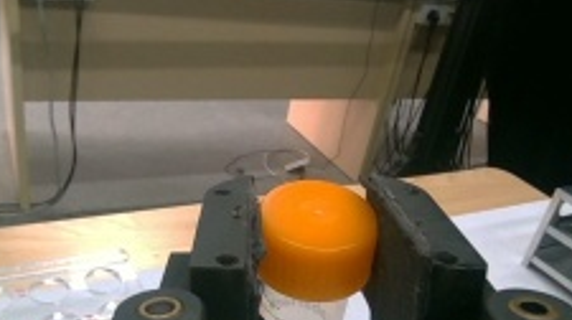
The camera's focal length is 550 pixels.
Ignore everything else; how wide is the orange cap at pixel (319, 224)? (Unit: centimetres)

The width of the orange cap at pixel (319, 224) is 2.0 centimetres.

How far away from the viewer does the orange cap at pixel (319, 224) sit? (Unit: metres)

The camera sees the orange cap at pixel (319, 224) at a depth of 0.099 metres.

